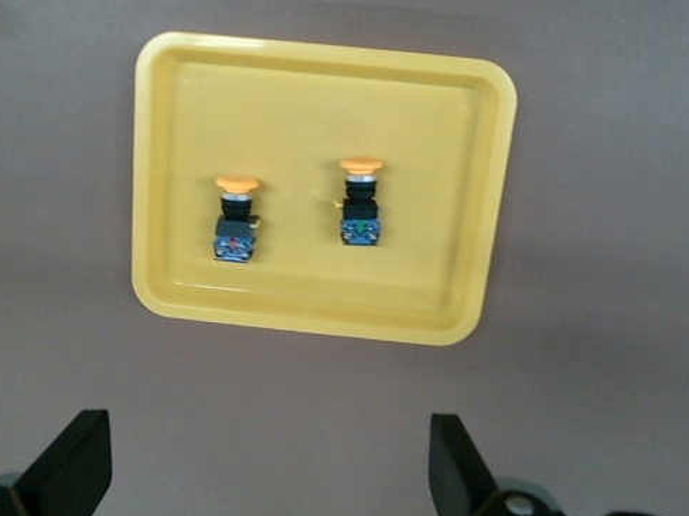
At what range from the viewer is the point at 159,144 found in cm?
49.8

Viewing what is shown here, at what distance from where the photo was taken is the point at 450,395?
0.579m

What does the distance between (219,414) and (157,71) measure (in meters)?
0.356

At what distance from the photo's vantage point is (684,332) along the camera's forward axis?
559 millimetres

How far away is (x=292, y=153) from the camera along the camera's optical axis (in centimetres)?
51.2

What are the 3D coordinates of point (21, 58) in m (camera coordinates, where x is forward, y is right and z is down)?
(0.484, -0.303, -0.187)

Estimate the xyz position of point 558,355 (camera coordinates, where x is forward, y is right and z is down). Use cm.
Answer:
(56.6, 21.3, 9.7)

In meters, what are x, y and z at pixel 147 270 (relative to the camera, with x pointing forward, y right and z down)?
(0.520, -0.190, 0.012)

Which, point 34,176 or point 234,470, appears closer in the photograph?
point 34,176

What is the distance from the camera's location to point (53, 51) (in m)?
0.483

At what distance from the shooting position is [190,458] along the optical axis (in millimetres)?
602

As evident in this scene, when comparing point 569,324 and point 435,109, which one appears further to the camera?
point 569,324

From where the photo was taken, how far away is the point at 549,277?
1.784ft

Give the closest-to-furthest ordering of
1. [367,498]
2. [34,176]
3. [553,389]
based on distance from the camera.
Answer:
[34,176] < [553,389] < [367,498]

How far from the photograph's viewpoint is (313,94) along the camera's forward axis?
1.629ft

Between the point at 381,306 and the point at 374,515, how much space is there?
9.63 inches

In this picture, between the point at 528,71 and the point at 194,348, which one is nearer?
the point at 528,71

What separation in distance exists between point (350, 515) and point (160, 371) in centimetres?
26.3

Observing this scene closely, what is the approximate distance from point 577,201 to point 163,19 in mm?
419

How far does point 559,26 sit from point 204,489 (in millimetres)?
592

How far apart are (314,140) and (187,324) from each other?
229 mm

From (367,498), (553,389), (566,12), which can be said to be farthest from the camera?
(367,498)

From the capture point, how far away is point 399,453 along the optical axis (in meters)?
0.598
